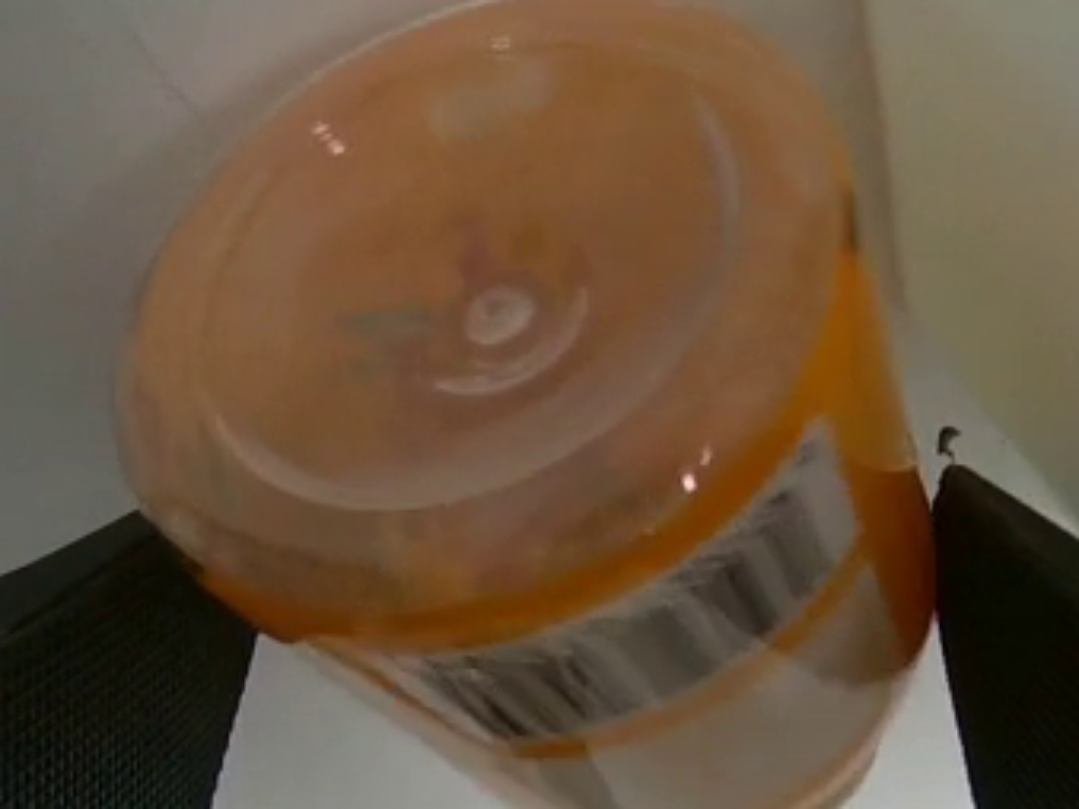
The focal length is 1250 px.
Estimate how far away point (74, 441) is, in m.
0.143
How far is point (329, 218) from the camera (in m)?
0.117
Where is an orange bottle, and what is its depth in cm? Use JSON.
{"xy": [510, 409], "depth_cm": 10.0}
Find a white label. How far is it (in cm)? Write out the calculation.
Pixel: (619, 664)
Edge pixels: (450, 721), (851, 505)
Size in pixels = √((851 − 450)² + (721 − 505)²) = 455 px
Actual size ≈ 3.8 cm
Depth = focal length × actual size / size in pixels = 1250 × 3.8 / 455 = 10.4 cm
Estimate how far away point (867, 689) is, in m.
0.125
